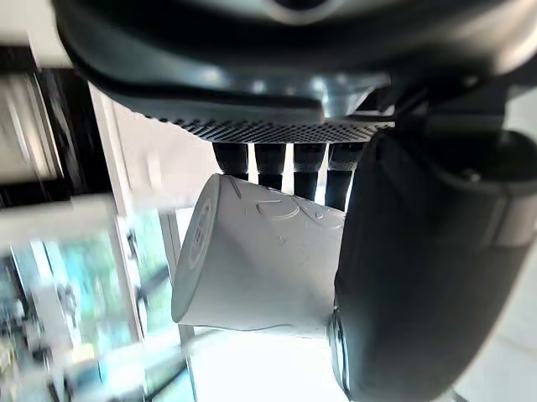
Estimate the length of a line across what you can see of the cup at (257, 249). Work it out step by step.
Actual size ~ 5.5 cm
Edges: (248, 331), (265, 188)
Size in the image = sqrt((265 - 248)**2 + (331 - 188)**2) = 144 px
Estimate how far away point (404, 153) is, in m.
0.047
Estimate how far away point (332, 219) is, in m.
0.104
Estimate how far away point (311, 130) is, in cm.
7.1
